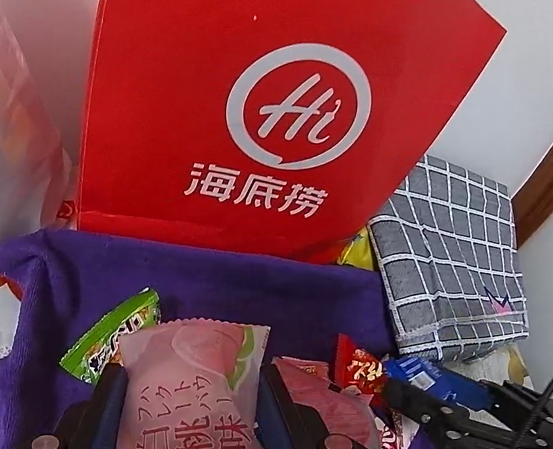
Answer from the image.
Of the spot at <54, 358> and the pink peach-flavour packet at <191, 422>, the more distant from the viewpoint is the spot at <54, 358>.
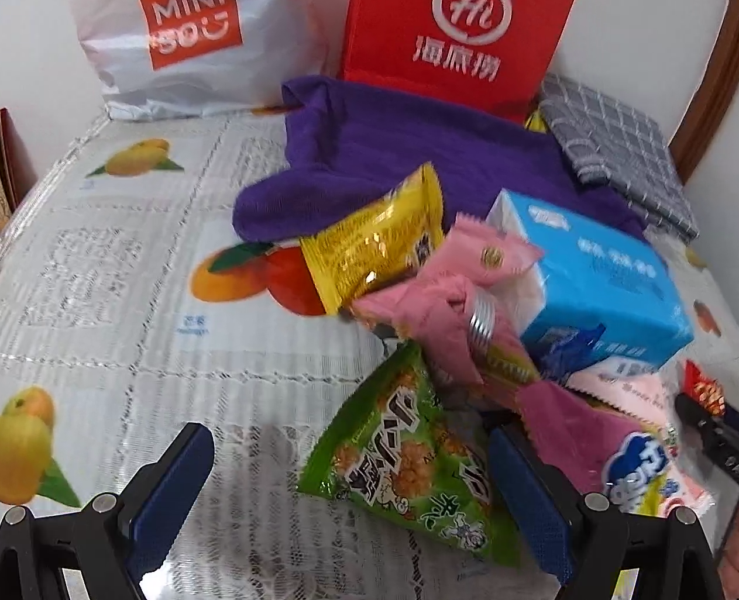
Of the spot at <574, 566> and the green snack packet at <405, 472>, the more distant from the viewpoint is the green snack packet at <405, 472>.
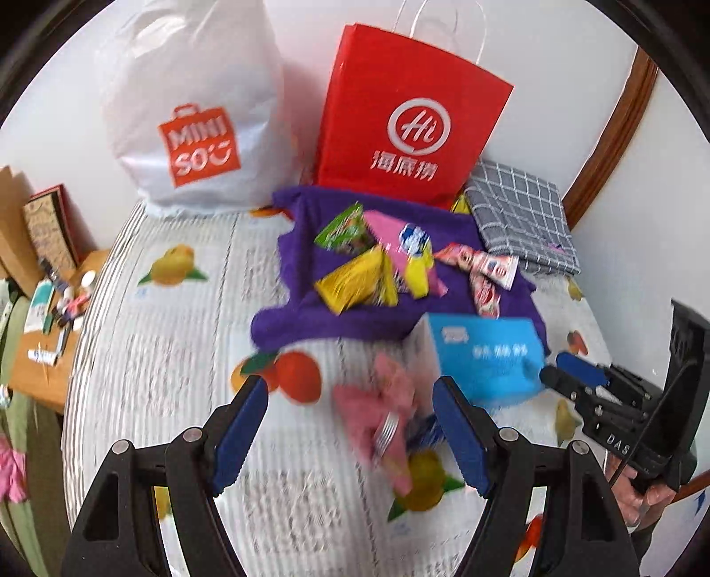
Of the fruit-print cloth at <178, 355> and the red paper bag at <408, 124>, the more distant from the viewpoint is the red paper bag.
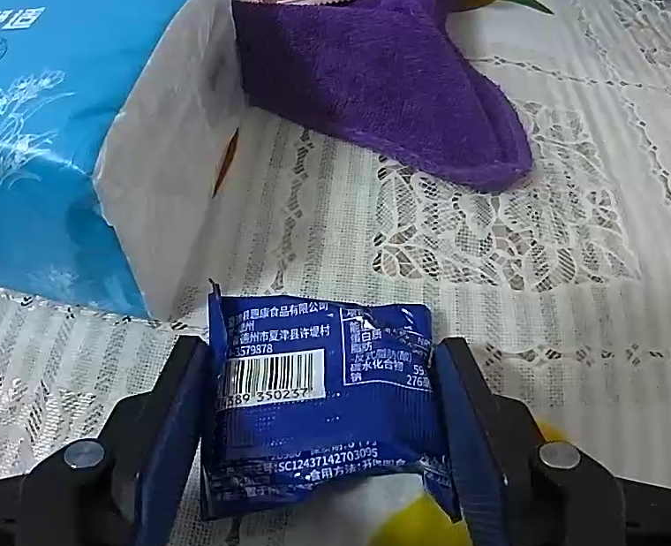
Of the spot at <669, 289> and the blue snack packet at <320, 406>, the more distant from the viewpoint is the spot at <669, 289>.
